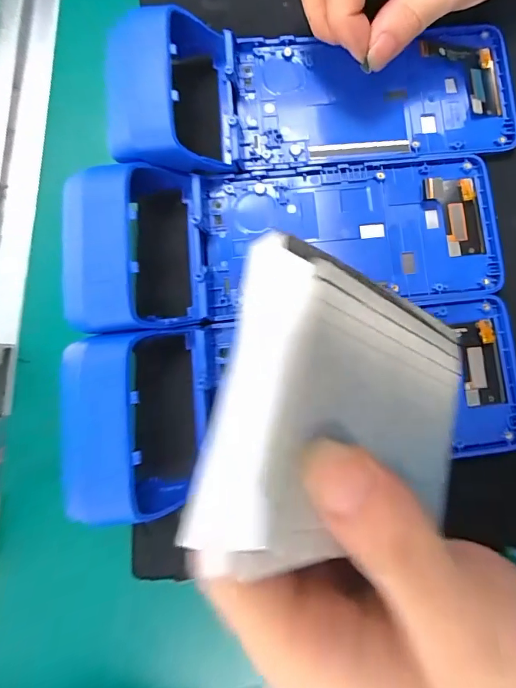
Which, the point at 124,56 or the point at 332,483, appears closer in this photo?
the point at 332,483

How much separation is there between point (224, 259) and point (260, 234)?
0.025m

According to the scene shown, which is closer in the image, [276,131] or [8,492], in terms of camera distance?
[276,131]

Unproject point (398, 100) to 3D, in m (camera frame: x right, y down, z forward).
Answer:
(0.083, -0.145, 0.225)

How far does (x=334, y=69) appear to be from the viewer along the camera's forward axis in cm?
22.6

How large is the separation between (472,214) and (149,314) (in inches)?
7.47

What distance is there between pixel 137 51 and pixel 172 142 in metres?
0.052

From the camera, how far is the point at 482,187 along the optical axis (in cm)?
22.4

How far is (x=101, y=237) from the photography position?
0.214 meters

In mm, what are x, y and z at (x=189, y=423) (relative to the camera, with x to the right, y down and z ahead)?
(-43, 45, 320)

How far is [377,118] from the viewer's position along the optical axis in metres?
0.228

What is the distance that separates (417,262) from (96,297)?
16.5 cm

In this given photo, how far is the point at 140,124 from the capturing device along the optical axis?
20.5cm

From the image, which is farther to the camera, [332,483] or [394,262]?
[394,262]

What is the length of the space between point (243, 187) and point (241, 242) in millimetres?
32

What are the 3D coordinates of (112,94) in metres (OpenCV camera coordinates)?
(-0.075, -0.128, 0.209)

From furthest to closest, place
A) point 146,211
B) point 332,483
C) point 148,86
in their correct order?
point 146,211, point 148,86, point 332,483

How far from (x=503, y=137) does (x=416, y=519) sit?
0.210 m

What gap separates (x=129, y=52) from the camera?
202 mm

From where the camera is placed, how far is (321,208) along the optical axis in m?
0.234

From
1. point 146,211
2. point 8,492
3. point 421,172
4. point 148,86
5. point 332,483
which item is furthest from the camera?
point 8,492

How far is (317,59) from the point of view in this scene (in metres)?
0.225

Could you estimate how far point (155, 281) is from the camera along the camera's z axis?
256mm
